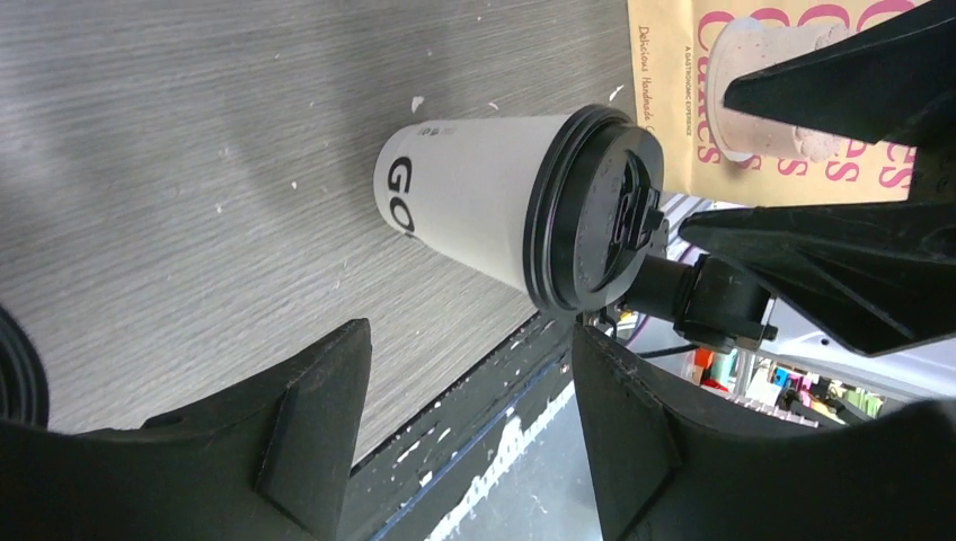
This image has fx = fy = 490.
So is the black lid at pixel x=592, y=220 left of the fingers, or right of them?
Right
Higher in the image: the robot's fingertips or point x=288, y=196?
Point x=288, y=196
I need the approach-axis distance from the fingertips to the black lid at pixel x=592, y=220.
0.052m
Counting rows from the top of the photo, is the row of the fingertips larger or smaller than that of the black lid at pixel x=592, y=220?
Larger
